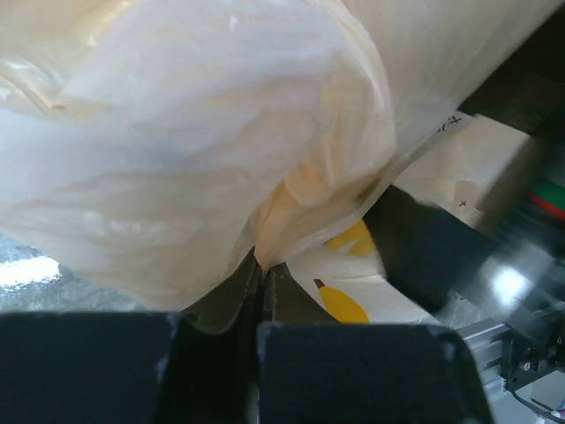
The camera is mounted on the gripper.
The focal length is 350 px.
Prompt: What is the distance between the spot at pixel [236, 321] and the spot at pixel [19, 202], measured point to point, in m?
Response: 0.17 metres

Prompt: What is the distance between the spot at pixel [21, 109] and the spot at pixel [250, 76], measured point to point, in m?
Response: 0.12 metres

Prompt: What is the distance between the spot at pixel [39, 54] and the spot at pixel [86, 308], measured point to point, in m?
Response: 0.14 metres

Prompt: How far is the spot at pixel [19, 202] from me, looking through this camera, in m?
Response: 0.18 metres

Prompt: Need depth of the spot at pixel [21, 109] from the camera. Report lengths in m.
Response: 0.17 metres

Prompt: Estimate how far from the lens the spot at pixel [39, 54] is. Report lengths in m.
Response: 0.17 metres

